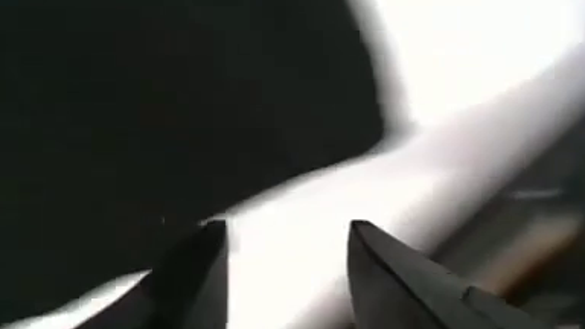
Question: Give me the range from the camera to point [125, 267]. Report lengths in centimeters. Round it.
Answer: 19 cm

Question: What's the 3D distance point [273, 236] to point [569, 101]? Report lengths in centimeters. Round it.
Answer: 13 cm

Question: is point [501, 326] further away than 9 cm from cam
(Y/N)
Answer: N

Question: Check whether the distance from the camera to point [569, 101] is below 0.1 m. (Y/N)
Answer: N

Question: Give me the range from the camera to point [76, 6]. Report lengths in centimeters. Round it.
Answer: 14 cm

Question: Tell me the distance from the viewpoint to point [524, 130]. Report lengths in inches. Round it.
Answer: 8 in

